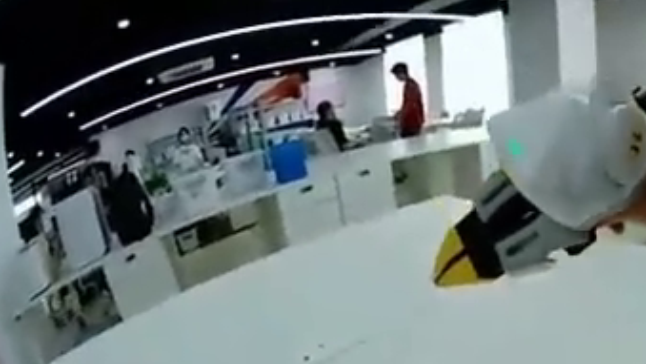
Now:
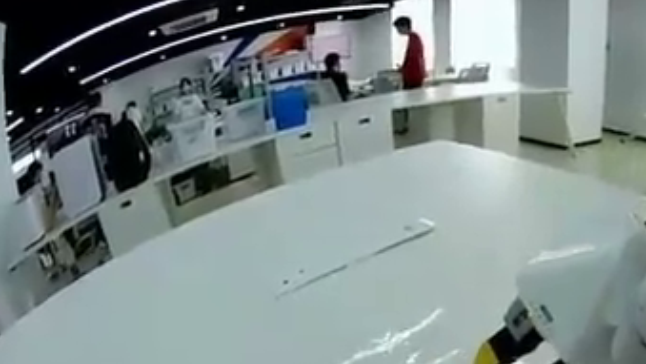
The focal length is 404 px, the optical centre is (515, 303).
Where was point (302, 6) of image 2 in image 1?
[295, 54]
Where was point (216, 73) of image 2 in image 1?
[213, 121]
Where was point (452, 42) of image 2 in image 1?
[445, 86]
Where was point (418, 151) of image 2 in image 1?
[419, 208]
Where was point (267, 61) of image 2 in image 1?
[264, 110]
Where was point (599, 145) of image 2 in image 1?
hidden
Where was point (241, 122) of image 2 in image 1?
[241, 175]
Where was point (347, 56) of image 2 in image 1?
[341, 103]
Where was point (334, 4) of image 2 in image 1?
[327, 51]
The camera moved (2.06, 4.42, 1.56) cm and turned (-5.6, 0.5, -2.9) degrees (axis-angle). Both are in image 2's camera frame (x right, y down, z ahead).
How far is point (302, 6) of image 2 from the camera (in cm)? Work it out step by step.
In image 1: (295, 54)
Lens distortion: too large to triangulate
Estimated depth ≈ 471.8 cm
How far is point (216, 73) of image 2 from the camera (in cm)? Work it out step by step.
In image 1: (213, 121)
Lens distortion: too large to triangulate
Estimated depth ≈ 417.3 cm
